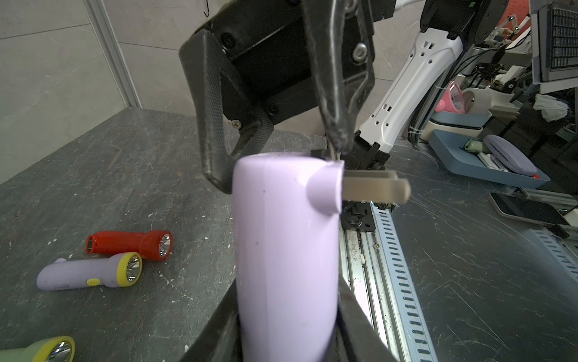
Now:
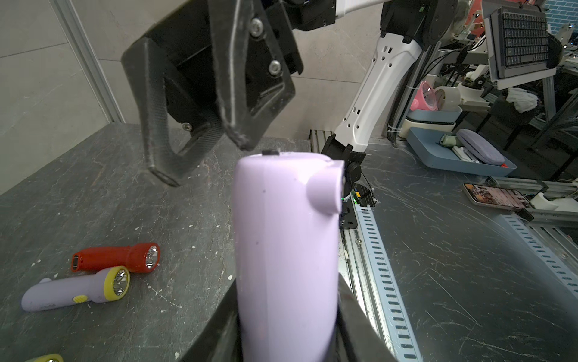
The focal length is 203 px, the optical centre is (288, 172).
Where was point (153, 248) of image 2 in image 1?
[166, 236]
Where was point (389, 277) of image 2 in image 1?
[408, 286]
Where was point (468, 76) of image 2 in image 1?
[497, 79]
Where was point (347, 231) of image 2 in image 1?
[364, 234]
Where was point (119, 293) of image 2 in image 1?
[131, 279]
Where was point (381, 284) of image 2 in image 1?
[399, 293]
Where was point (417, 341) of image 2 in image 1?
[438, 358]
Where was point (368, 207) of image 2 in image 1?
[387, 211]
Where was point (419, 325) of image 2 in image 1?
[440, 341]
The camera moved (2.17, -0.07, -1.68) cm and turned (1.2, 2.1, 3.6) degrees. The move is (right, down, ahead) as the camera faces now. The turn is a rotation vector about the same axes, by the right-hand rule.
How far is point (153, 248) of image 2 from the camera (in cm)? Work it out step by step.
Same point in image 1: (166, 236)
Lens distortion: small
With the camera's turn undone = (166, 236) rotated by (-1.2, -2.1, -3.6) degrees = (159, 250)
Parallax in x = 159 − 153 = 6 px, too small to triangulate
Depth ≈ 36.1 cm
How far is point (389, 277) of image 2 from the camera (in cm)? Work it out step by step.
Same point in image 1: (408, 286)
Lens distortion: small, but non-square pixels can throw off triangulation
Depth ≈ 37.6 cm
